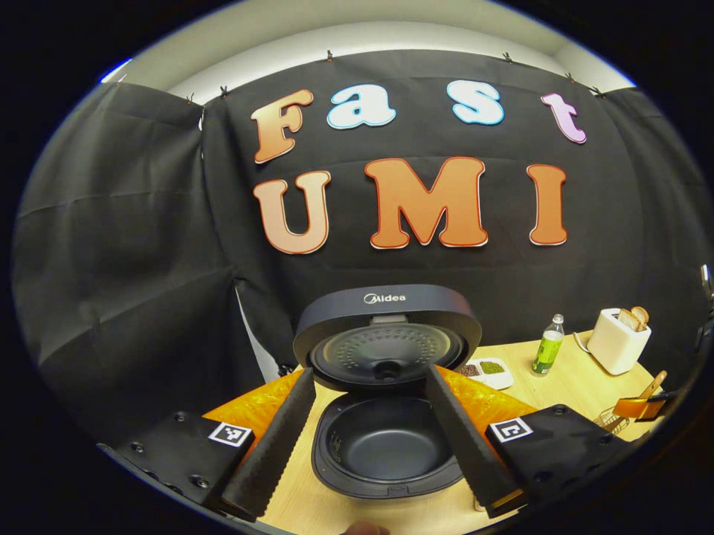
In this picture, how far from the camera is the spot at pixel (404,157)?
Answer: About 631 millimeters.
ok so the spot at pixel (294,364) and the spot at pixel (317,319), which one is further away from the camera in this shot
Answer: The spot at pixel (294,364).
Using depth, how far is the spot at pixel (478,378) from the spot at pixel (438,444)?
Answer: About 308 millimeters.
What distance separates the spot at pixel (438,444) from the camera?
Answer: About 282 millimeters.
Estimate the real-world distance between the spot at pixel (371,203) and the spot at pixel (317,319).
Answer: About 560 millimeters.
